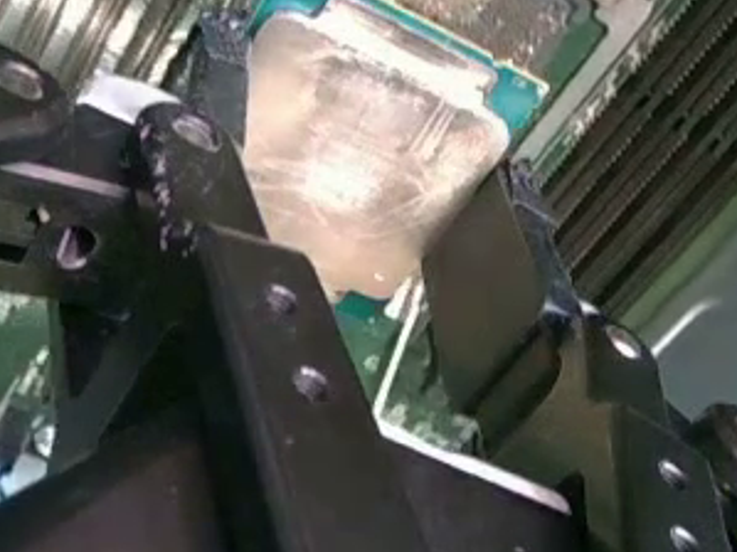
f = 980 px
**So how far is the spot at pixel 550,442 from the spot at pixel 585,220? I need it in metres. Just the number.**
0.123

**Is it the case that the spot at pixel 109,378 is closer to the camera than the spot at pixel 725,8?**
yes

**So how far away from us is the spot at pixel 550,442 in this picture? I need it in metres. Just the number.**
0.110

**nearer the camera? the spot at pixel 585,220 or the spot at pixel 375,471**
spot at pixel 375,471

